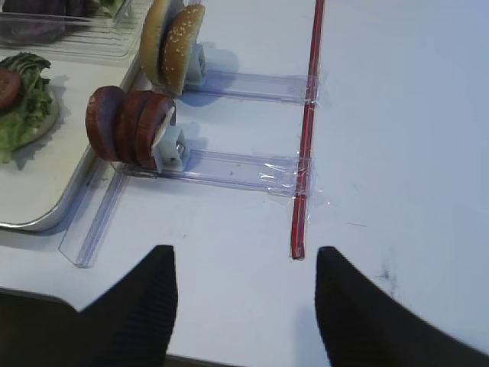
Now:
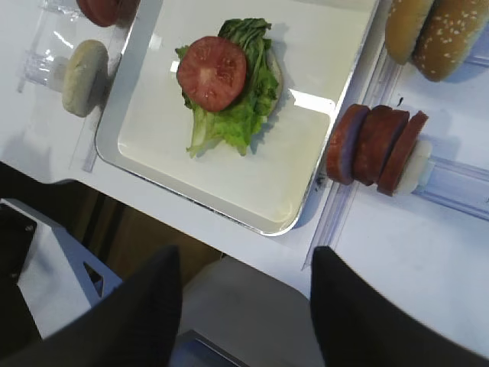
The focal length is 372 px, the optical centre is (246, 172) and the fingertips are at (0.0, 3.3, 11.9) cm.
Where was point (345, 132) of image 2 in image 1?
[102, 95]
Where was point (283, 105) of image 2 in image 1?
[58, 128]
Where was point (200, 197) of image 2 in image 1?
out of view
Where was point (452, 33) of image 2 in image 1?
[178, 35]
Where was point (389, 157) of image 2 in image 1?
[142, 117]
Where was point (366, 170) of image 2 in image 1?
[124, 136]
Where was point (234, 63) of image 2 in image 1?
[7, 81]
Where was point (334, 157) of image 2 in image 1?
[92, 114]
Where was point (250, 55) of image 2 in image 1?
[26, 78]
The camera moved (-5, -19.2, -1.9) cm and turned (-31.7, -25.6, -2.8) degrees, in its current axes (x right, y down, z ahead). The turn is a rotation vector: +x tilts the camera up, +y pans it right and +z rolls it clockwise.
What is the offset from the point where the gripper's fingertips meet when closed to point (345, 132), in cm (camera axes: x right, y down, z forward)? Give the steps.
In image 1: (102, 95)
Lens distortion: small
Without the rotation = (102, 95) rotated by (31.7, 25.6, 2.8) degrees = (273, -169)
Parallax in y = -169 - 132 = -301 px
Pixels from centre = -169 - 172 = -341 px
Depth = (focal length · move down - pixels from centre · move ahead) / parallax = (372 · (-19.2) - (-341) · (-1.9)) / (-301) = (-7142.4 - 647.9) / (-301) = -7790.3 / (-301) = 25.9 cm
Right of the camera = (x - centre x) · depth / focal length = (345 - 246) · 25.9 / 372 = 6.9 cm
Down from the camera = (y - centre y) · depth / focal length = (132 - 172) · 25.9 / 372 = -2.8 cm
Offset = (right, down, depth) - fingertips = (6.9, -2.8, 25.9) - (0.0, 3.3, 11.9) = (6.9, -6.1, 14.0) cm
Would the fingertips close on that exact spot? no
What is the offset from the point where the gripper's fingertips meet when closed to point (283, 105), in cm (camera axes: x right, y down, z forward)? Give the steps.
In image 1: (58, 128)
Lens distortion: small
Without the rotation = (58, 128) rotated by (31.7, 25.6, 2.8) degrees = (228, -110)
Parallax in y = -110 - 105 = -215 px
Pixels from centre = -110 - 172 = -282 px
Depth = (focal length · move down - pixels from centre · move ahead) / parallax = (372 · (-19.2) - (-282) · (-1.9)) / (-215) = (-7142.4 - 535.8) / (-215) = -7678.2 / (-215) = 35.7 cm
Right of the camera = (x - centre x) · depth / focal length = (283 - 246) · 35.7 / 372 = 3.6 cm
Down from the camera = (y - centre y) · depth / focal length = (105 - 172) · 35.7 / 372 = -6.4 cm
Offset = (right, down, depth) - fingertips = (3.6, -6.4, 35.7) - (0.0, 3.3, 11.9) = (3.6, -9.7, 23.8) cm
Would the fingertips close on that exact spot? no
